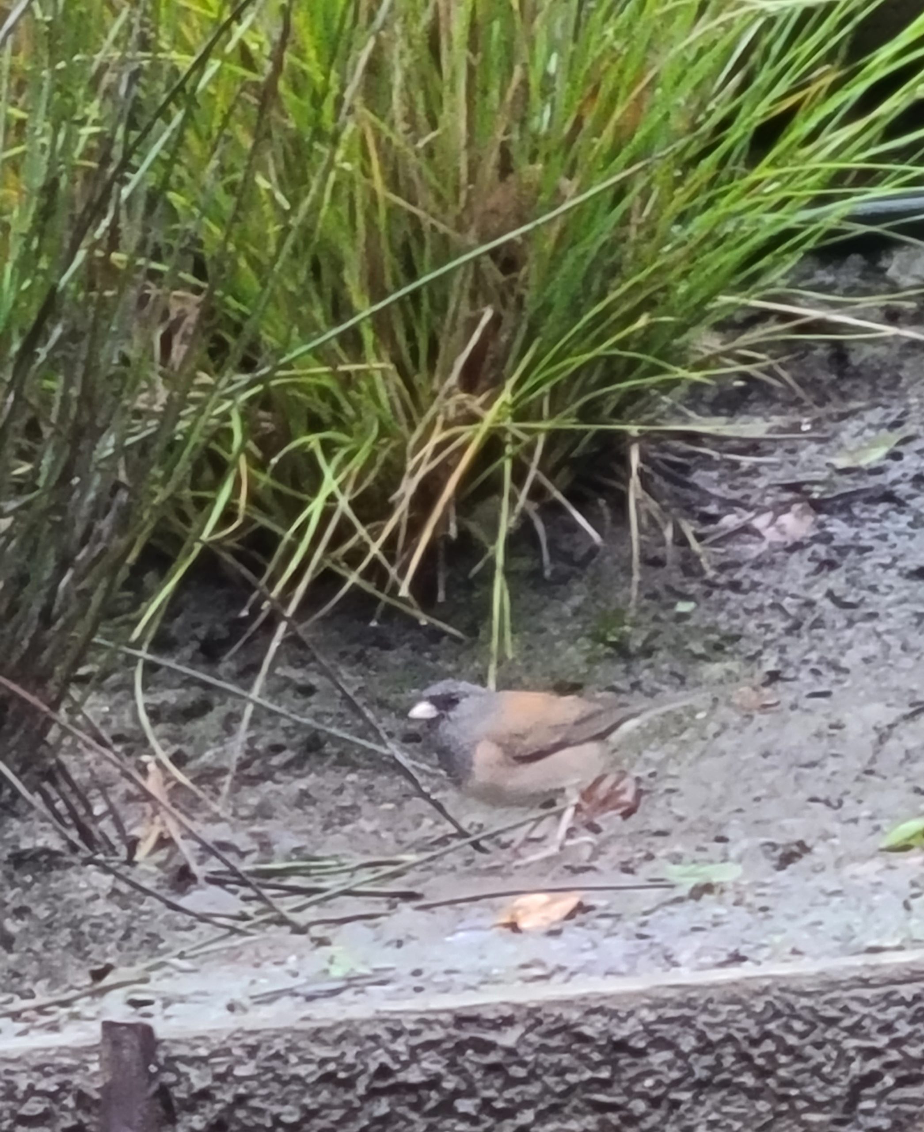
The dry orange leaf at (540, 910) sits 1.040 m from the camera.
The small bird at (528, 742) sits 1.197 m from the camera.
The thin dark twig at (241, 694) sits 1.048 m from the camera.
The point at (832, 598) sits 1.313 m from the camera.
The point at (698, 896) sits 1.038 m from the camera.
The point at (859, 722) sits 1.187 m from the camera.
